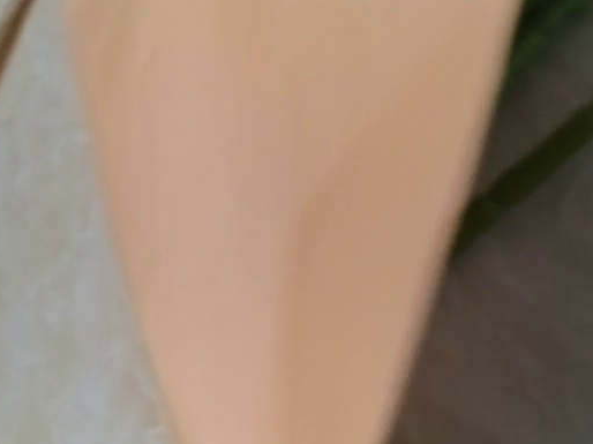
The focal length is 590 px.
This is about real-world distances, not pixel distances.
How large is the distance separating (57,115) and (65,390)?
101 mm

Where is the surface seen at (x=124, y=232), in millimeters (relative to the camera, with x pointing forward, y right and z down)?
(175, -53, 3)

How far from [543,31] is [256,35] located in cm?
7.3

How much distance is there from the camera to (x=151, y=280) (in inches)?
6.42

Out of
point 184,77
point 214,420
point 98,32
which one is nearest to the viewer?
point 214,420

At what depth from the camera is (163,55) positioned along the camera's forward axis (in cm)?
17.8

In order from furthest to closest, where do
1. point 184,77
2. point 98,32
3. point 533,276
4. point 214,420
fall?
point 98,32 > point 184,77 > point 214,420 > point 533,276

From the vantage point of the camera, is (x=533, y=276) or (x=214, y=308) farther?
(x=214, y=308)

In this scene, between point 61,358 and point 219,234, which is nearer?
point 219,234

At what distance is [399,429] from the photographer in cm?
11.7

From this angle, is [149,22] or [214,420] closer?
[214,420]

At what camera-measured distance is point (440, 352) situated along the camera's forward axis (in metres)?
0.12

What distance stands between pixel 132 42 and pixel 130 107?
0.083 feet

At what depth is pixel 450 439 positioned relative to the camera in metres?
0.11

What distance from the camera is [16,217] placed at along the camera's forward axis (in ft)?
0.69

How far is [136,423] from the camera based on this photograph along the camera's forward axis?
15.8 centimetres

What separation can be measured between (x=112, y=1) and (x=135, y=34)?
25mm

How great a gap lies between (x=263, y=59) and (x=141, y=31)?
0.207ft

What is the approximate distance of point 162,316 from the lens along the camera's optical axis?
0.16 meters

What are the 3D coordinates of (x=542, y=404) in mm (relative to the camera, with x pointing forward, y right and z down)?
(103, 46, 34)

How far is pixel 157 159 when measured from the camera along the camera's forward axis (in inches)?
6.68

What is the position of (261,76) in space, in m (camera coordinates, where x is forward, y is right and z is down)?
(0.149, -0.009, -0.037)
